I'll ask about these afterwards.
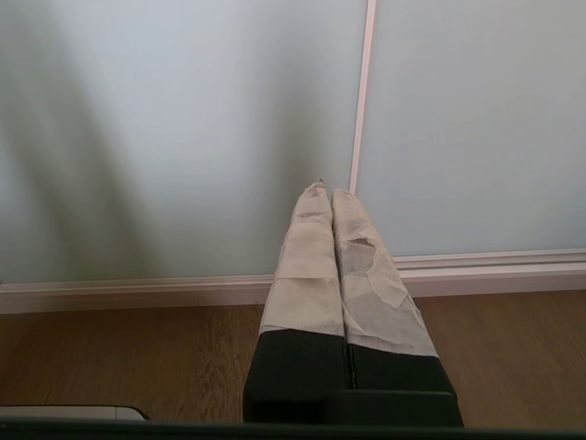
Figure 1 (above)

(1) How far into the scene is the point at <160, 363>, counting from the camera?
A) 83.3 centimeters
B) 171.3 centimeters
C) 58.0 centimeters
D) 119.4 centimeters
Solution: A
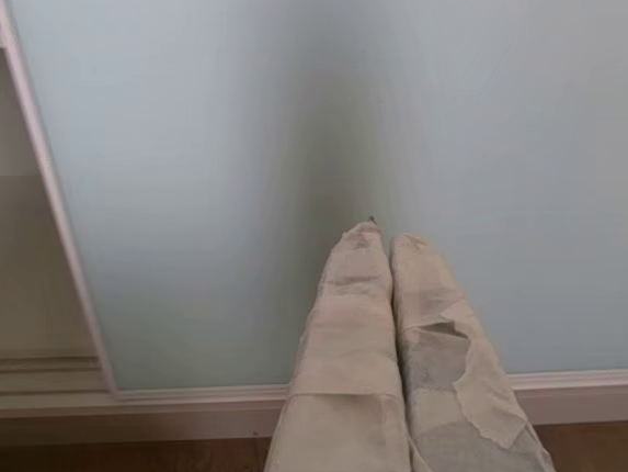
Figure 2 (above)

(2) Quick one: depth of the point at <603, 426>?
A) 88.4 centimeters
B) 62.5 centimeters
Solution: A
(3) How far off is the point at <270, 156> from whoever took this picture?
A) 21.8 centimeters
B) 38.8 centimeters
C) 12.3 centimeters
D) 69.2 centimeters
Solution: D
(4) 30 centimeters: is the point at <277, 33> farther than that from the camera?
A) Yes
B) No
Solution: A
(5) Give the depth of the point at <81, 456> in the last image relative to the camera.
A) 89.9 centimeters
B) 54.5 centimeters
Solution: A
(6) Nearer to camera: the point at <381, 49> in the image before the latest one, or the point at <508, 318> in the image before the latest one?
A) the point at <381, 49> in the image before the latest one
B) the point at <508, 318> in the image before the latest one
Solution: A
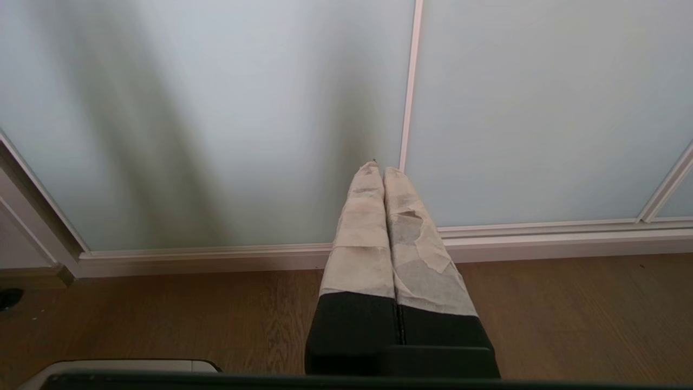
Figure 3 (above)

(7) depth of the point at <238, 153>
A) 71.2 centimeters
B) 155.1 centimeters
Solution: A
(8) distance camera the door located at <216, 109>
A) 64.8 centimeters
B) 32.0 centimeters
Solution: A
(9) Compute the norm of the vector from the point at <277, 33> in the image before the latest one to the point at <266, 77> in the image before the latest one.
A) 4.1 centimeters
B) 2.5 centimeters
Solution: A
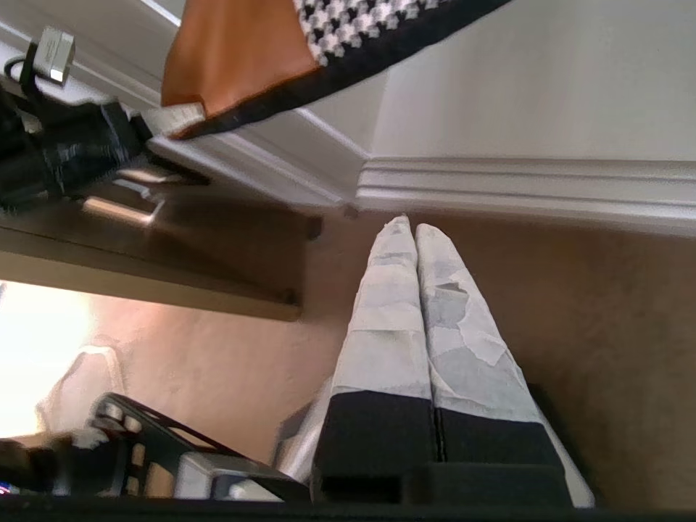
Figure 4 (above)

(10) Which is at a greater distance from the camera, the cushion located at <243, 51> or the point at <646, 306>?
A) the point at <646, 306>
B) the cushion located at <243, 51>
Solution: A
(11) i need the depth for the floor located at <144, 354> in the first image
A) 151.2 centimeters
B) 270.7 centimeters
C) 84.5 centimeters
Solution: C
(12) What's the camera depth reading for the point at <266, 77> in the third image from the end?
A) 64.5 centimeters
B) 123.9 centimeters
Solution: A
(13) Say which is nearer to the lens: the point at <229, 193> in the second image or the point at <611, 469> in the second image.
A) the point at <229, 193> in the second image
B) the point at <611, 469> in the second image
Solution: A
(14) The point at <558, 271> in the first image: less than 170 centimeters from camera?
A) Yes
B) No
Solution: A
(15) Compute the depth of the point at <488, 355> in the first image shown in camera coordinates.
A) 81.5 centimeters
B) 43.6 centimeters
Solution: A
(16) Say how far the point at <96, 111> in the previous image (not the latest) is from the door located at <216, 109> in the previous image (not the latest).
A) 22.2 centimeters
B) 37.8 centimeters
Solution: A
